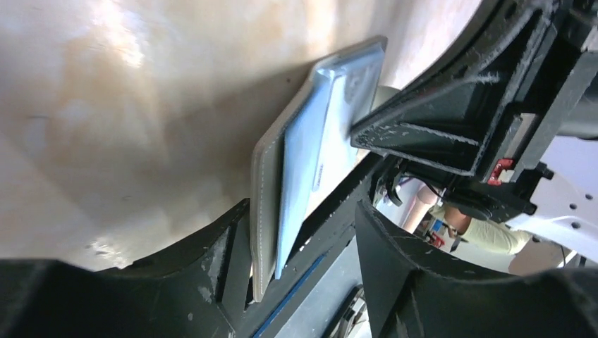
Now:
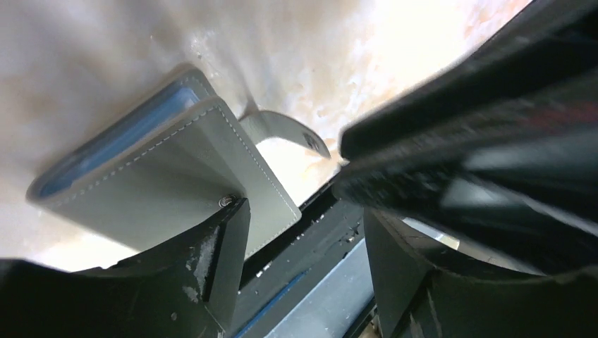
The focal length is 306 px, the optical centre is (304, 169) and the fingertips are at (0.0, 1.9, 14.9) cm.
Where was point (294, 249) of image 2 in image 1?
[325, 227]
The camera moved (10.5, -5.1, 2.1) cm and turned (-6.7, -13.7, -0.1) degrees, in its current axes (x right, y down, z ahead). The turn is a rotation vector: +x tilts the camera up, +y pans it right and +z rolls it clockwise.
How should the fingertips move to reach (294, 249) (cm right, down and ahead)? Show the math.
Match in image 1: (325, 227)
Lens distortion: small
Corrected for the turn = (325, 227) rotated by (6.7, 13.7, 0.1) degrees = (400, 192)
Disparity in x = 400 − 294 = 106 px
Pixels from centre = 400 − 304 = 96 px
Depth = (focal length × move right − pixels from centre × move ahead) / disparity = (306 × 10.5 − 96 × 2.1) / 106 = (3213 − 201.6) / 106 = 3011.4 / 106 = 28.4 cm
Right of the camera = (x − centre x) × depth / focal length = (294 − 304) × 28.4 / 306 = -0.9 cm
Down from the camera = (y − centre y) × depth / focal length = (249 − 169) × 28.4 / 306 = 7.4 cm
Offset = (right, down, depth) − fingertips = (-0.9, 7.4, 28.4) − (0.0, 1.9, 14.9) = (-0.9, 5.5, 13.5) cm
Would closing now pinch that exact spot? no
